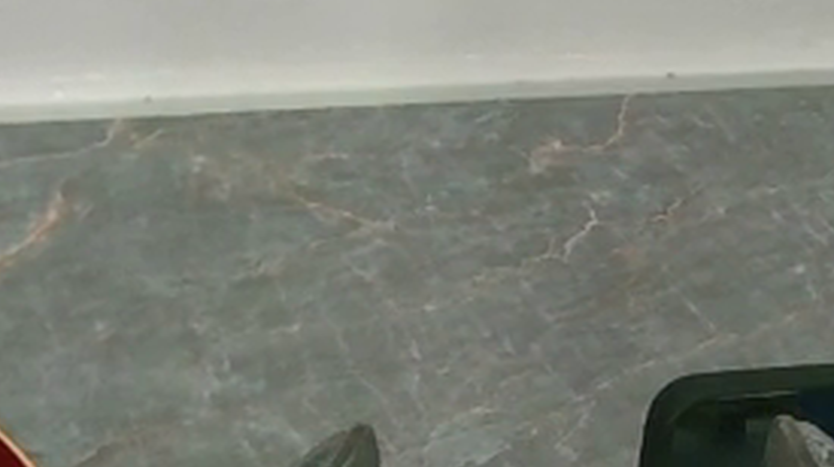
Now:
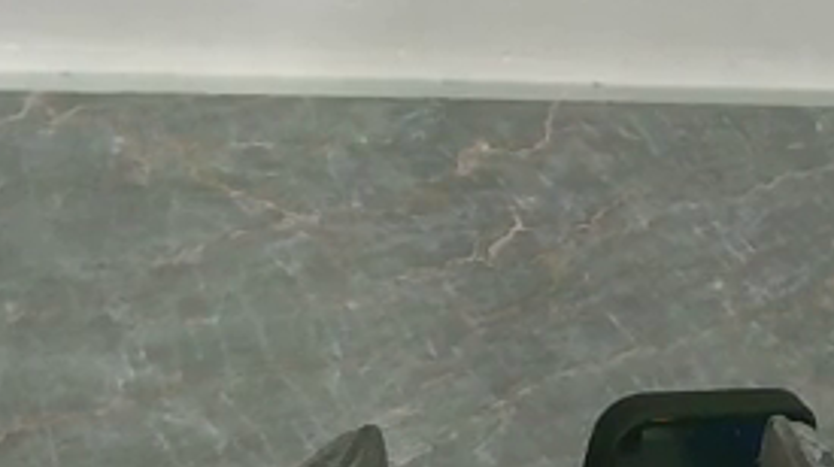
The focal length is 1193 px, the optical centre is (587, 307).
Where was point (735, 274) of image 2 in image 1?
[817, 257]
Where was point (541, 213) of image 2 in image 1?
[616, 207]
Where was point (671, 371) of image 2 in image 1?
[754, 358]
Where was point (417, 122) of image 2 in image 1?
[489, 124]
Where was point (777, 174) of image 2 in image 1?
out of view
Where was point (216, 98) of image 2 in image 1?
[292, 113]
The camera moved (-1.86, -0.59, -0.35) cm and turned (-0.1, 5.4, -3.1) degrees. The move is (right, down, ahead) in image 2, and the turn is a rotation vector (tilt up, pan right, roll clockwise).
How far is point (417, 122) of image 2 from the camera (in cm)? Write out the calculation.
In image 1: (489, 124)
Lens distortion: small
Without the rotation = (489, 124) rotated by (0.1, -5.4, 3.1) degrees = (385, 112)
Parallax in x = 385 − 417 = -32 px
Pixels from centre = 385 − 587 = -202 px
Depth = (focal length × move right − pixels from centre × move ahead) / parallax = (1193 × (-1.86) − (-202) × (-0.35)) / (-32) = (-2218.98 − 70.7) / (-32) = -2289.68 / (-32) = 71.6 cm
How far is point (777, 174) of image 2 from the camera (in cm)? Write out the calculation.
In image 1: out of view, so can't triangulate
Depth ≈ 79.2 cm
